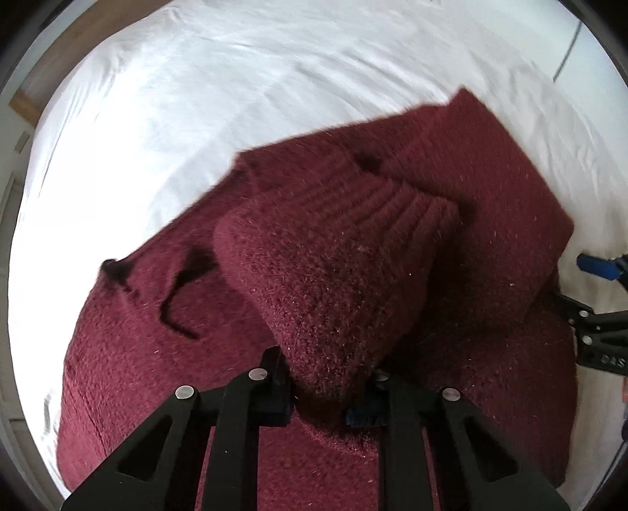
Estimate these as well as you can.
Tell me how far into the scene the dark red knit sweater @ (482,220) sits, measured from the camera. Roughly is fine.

That's 11 centimetres.

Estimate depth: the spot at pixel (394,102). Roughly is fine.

Its depth is about 36 centimetres.

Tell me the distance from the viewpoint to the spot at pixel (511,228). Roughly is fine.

Approximately 11 centimetres.

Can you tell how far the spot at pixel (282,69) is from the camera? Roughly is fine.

Close to 41 centimetres.

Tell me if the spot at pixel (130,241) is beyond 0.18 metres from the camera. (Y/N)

Y

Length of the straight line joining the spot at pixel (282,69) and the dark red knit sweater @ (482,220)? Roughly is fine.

The distance is about 53 centimetres.

